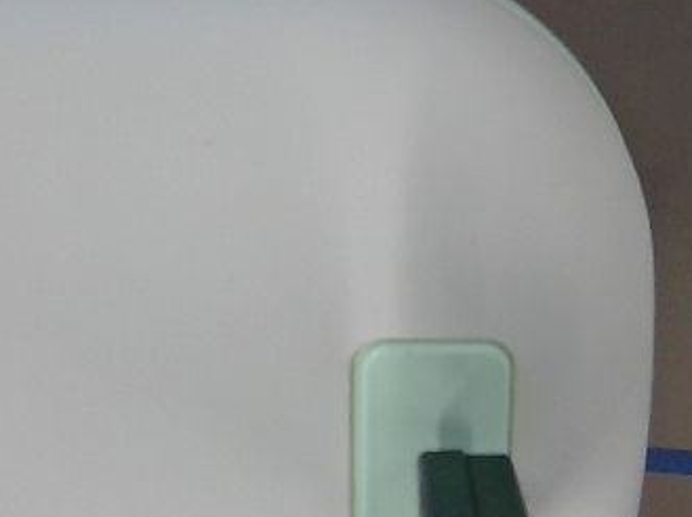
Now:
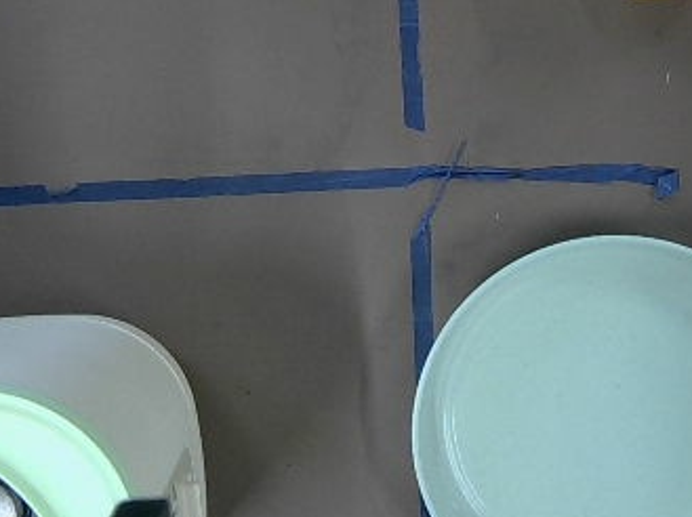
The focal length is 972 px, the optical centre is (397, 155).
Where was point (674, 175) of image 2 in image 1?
out of view
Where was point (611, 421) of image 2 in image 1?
out of view
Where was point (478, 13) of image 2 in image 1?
out of view
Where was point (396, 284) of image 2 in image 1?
out of view
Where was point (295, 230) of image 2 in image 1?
out of view
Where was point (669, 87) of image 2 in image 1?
out of view
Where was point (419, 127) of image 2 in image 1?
out of view
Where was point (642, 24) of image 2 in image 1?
out of view
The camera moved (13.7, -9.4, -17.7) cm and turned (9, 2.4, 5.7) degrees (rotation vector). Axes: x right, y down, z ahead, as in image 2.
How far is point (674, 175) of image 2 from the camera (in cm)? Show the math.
Match in image 1: out of view, so can't triangulate
Depth by eye ≈ 49.9 cm
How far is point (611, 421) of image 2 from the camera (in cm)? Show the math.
Match in image 1: out of view, so can't triangulate
Depth by eye ≈ 50.3 cm
